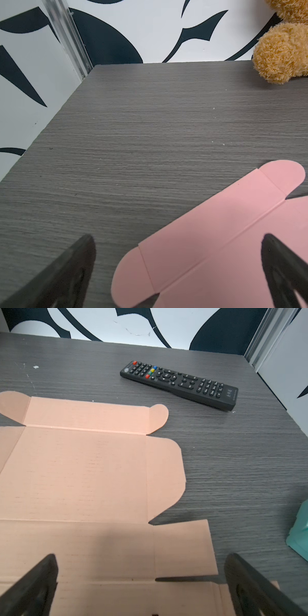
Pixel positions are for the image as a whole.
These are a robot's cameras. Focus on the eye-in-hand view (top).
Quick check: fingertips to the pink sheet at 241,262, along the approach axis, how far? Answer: About 2.7 centimeters.
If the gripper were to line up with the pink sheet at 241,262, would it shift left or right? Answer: Right.
